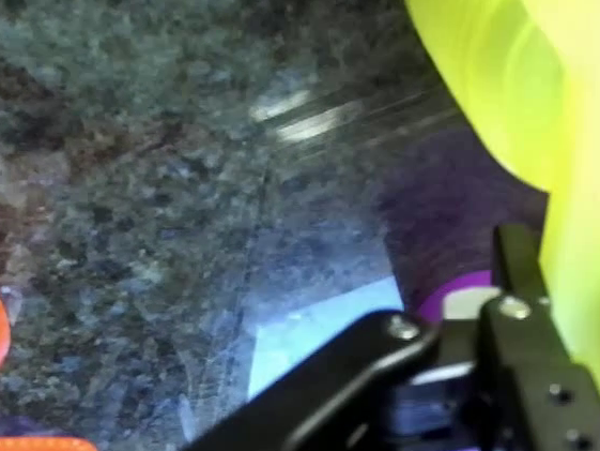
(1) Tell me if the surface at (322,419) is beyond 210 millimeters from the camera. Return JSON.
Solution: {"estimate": false}
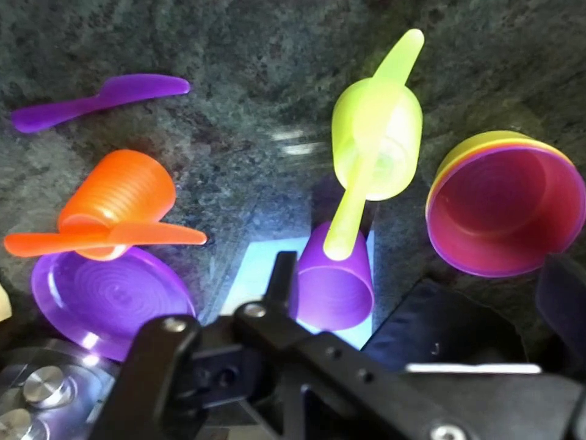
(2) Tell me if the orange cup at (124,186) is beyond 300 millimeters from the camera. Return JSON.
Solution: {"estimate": true}
